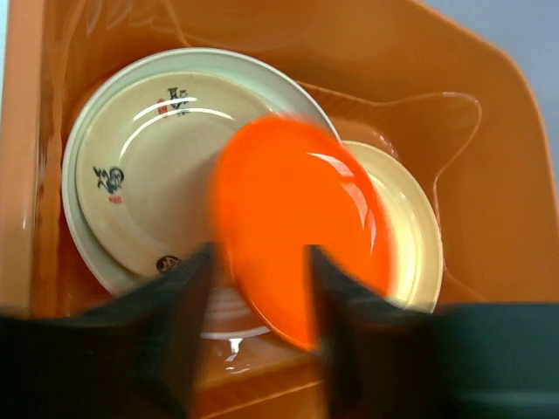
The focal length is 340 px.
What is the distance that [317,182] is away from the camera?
226 millimetres

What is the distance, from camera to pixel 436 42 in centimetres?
25.9

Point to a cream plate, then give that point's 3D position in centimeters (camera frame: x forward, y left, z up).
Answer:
(410, 227), at (33.9, -13.7, -1.4)

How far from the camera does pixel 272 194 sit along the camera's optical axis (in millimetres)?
209

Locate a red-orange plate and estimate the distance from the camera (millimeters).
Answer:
(297, 218), 213 millimeters

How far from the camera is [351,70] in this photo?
0.286 meters

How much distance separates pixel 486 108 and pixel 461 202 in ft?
0.312

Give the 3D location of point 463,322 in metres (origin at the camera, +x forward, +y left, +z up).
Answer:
(0.034, -0.019, -0.011)

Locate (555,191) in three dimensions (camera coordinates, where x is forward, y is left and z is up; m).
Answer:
(0.294, -0.244, 0.018)

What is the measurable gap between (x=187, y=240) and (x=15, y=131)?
13.7 cm

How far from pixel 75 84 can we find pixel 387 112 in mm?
294

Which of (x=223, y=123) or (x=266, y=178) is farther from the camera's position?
(x=223, y=123)

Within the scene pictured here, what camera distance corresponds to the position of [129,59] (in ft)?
0.727

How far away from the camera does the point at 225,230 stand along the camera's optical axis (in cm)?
18.6

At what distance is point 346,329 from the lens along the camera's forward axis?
73mm

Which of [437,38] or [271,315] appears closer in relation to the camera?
[271,315]

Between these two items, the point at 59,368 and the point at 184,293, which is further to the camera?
the point at 184,293

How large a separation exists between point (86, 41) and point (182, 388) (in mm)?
166

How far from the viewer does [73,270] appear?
207 mm
